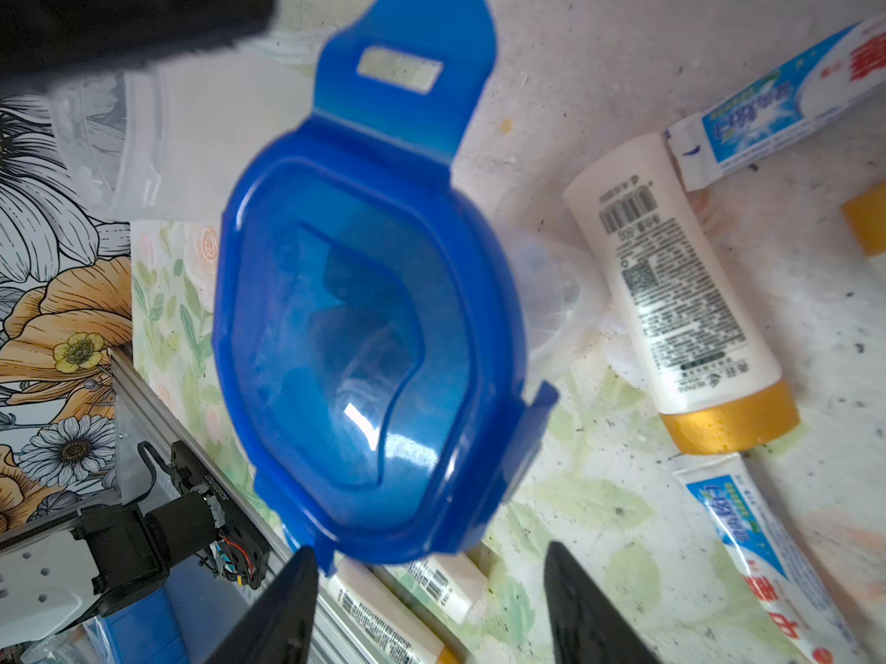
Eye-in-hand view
Measured left/right from the fingertips, the bottle at (721,390) sits 11.1cm to the right.
The range from the camera to the bottle at (721,390) is 14.2cm.
